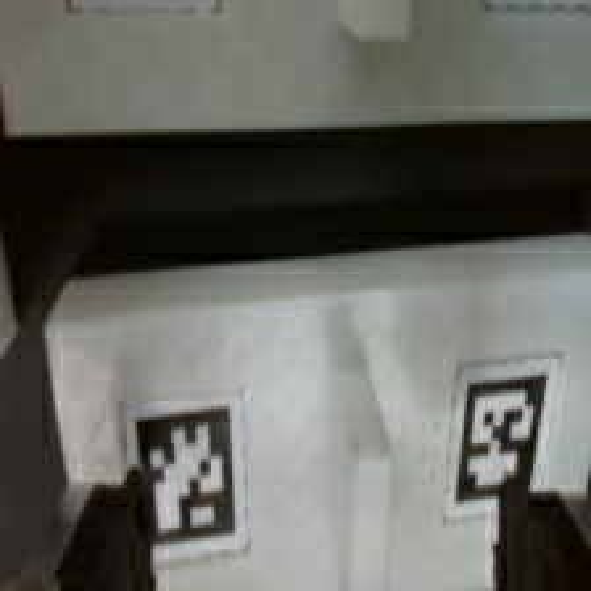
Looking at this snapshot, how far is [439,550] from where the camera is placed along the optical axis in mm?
107

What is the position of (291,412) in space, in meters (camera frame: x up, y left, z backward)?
(-0.015, 0.002, -0.094)

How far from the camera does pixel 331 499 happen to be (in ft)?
0.328

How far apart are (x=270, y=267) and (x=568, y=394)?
0.074 meters

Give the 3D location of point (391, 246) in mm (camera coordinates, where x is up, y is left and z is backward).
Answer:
(6, -22, -100)

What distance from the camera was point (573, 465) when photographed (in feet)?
0.349

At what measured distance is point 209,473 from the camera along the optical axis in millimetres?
95

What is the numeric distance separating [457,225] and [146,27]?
0.239 ft

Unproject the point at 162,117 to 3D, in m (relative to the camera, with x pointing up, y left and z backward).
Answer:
(0.018, 0.025, -0.076)

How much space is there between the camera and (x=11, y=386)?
0.099 meters

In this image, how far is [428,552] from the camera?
107mm

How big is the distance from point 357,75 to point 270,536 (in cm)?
6.3

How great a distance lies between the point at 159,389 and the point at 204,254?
2.0 centimetres

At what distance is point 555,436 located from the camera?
0.339ft

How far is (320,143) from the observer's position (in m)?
0.093

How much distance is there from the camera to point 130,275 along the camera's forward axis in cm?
9.3

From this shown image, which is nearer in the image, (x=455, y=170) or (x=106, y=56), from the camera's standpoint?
(x=106, y=56)

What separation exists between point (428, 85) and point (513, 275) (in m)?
0.033

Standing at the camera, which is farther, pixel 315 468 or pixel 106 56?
pixel 315 468

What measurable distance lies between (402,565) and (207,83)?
81 mm
